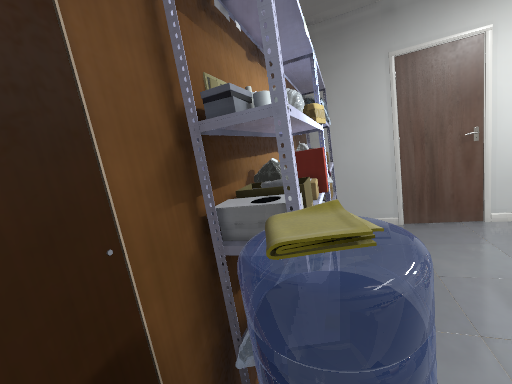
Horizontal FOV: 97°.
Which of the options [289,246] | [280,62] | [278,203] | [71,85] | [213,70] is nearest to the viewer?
[289,246]

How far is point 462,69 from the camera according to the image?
2.400 meters

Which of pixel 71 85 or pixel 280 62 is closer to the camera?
pixel 71 85

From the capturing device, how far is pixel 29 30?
349 mm

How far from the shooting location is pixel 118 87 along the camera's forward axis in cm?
49.4

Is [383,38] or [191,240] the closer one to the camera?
[191,240]

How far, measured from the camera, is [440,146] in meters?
2.604

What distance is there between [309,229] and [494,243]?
9.389 feet

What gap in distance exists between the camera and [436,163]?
265.1 cm

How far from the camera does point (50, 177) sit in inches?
14.05

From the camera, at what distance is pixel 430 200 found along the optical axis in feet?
9.021

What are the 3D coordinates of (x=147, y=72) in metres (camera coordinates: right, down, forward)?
(-0.273, -0.301, 0.575)

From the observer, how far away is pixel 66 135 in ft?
1.257

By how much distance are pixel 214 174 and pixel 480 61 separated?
315.3cm

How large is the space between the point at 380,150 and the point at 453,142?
2.381ft

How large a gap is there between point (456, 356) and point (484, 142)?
237.1 cm

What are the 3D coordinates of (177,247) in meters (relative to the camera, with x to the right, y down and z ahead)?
(-0.212, 0.150, 0.617)

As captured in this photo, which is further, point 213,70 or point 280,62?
point 213,70

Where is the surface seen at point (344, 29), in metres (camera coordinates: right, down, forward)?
(1.039, -1.908, 2.677)

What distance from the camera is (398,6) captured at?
8.093 ft

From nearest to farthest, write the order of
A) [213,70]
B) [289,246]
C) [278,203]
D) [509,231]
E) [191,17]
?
[289,246] → [278,203] → [191,17] → [213,70] → [509,231]

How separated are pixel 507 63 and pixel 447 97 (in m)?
0.532

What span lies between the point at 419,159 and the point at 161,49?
9.900ft
